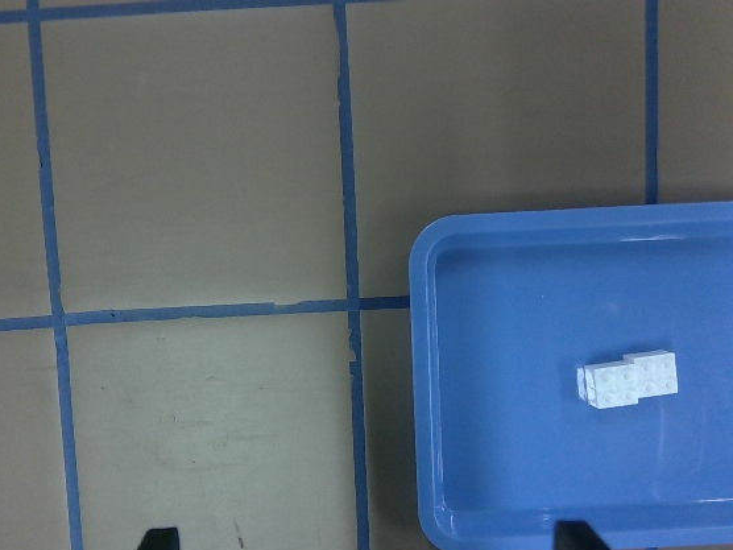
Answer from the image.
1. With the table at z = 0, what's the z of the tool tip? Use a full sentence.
The fingertips are 34.2 cm off the table.
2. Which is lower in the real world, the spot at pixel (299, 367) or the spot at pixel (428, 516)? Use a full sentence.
The one that's lower is the spot at pixel (299, 367).
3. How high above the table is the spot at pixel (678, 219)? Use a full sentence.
Measured up from the table, the spot at pixel (678, 219) is at 3.1 cm.
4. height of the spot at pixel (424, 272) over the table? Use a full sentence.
The spot at pixel (424, 272) is 3.0 cm above the table.
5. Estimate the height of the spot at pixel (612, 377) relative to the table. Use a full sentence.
The spot at pixel (612, 377) is 2.4 cm above the table.
